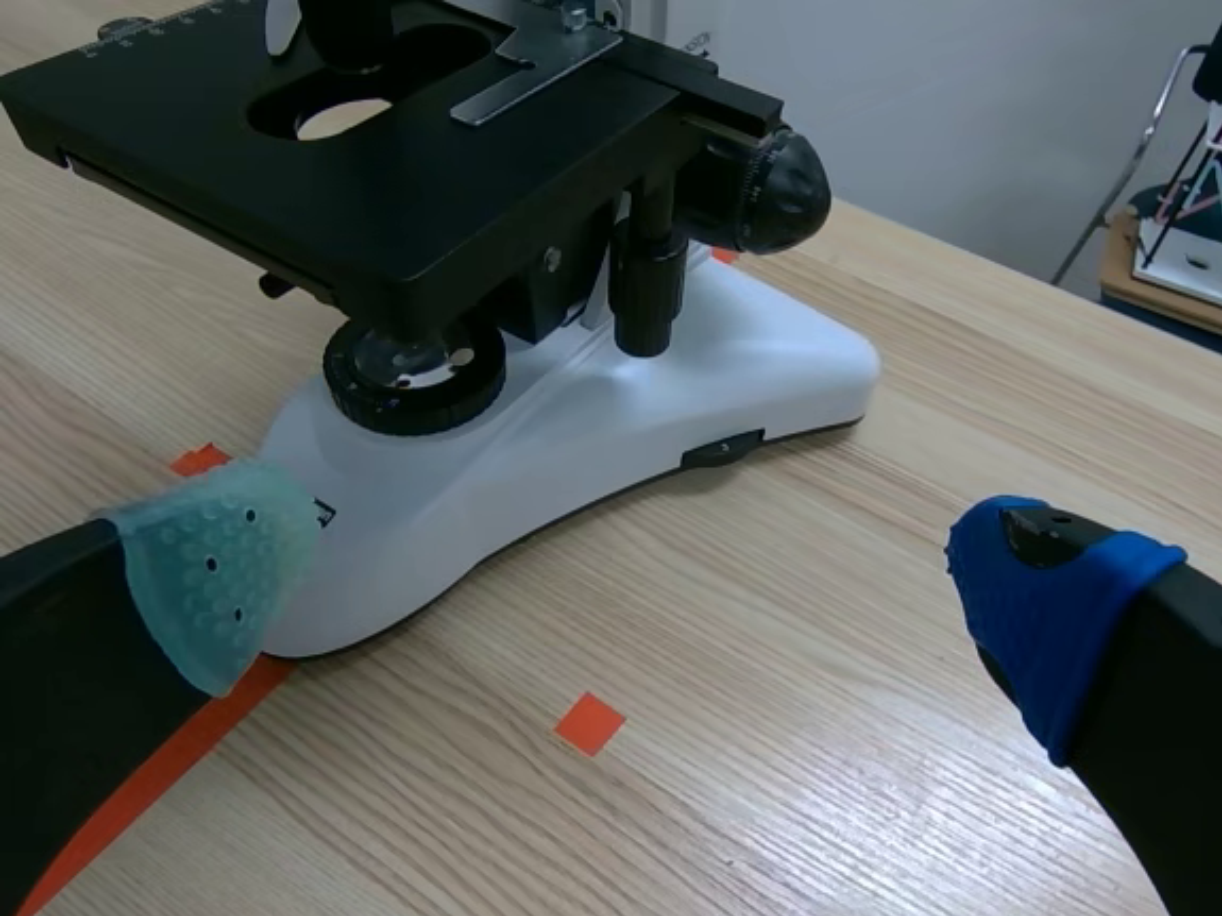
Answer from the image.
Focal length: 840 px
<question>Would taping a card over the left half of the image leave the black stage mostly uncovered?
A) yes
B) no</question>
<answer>B) no</answer>
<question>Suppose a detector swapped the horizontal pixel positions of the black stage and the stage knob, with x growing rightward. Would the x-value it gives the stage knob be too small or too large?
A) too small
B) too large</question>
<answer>A) too small</answer>
